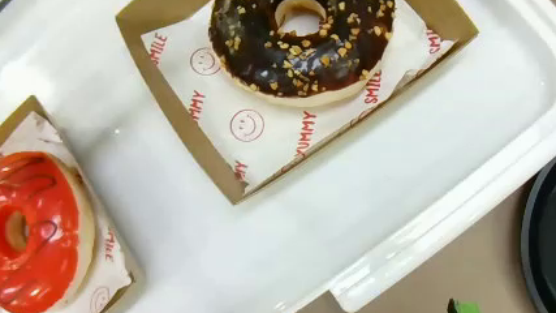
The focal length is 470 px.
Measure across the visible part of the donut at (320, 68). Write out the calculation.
True size ≈ 9.0 cm
Edge pixels: (211, 13), (391, 35)
Size in the image = √((391 − 211)² + (35 − 13)²) = 181 px
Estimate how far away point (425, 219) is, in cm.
21.0
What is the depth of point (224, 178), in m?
0.232
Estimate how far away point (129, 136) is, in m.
0.264
